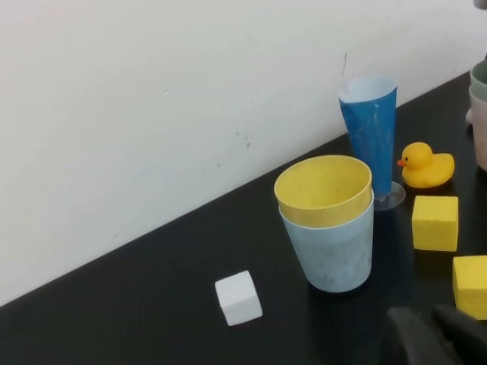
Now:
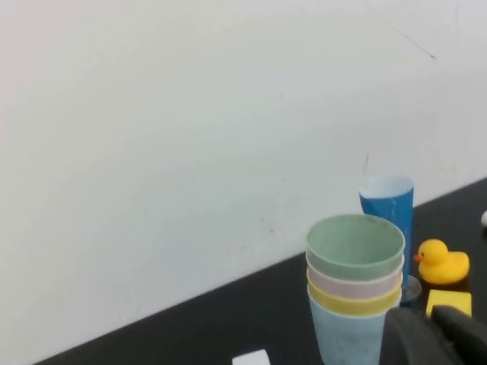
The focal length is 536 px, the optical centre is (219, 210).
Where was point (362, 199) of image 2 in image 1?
[342, 103]
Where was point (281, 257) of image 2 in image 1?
[260, 172]
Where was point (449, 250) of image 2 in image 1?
[434, 152]
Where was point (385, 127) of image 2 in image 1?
[364, 22]
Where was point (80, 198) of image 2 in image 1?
[36, 125]
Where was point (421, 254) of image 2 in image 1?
[404, 158]
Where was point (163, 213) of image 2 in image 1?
[130, 135]
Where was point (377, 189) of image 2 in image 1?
[358, 92]
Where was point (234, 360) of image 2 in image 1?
[217, 283]
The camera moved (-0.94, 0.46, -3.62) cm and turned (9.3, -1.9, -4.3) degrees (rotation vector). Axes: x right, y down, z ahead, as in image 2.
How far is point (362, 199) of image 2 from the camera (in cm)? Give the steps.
Match in image 1: (342, 103)
Lens distortion: small
Corrected for the turn = (342, 103) rotated by (-9.3, 1.9, 4.3) degrees = (363, 201)
Shift in y = 201 - 199 = 2 px, too small to triangulate
Depth ≈ 53.8 cm
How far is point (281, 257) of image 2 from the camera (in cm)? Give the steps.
Match in image 1: (260, 172)
Lens distortion: small
Corrected for the turn = (260, 172) rotated by (-9.3, 1.9, 4.3) degrees = (278, 263)
Shift in y = 263 - 257 = 6 px, too small to triangulate
Depth ≈ 72.3 cm
